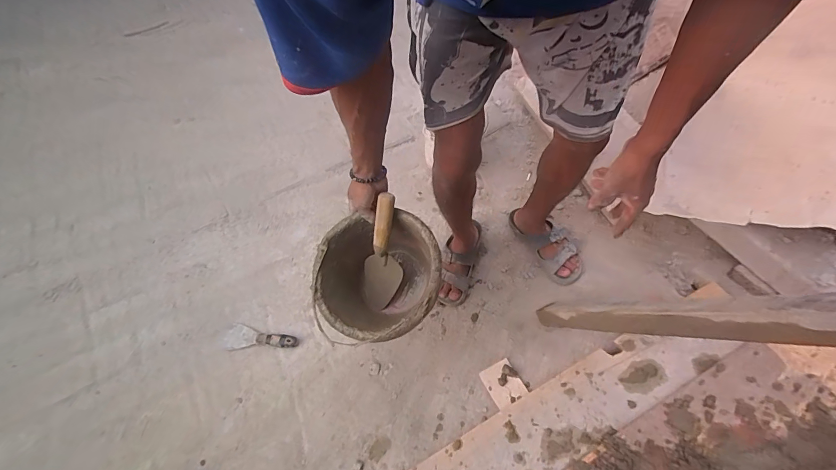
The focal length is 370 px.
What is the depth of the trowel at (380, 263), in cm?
75.7
